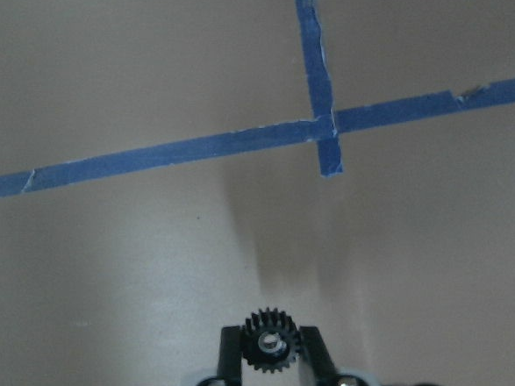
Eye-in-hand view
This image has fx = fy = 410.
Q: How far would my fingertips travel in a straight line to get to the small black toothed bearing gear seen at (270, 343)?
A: Approx. 16 millimeters
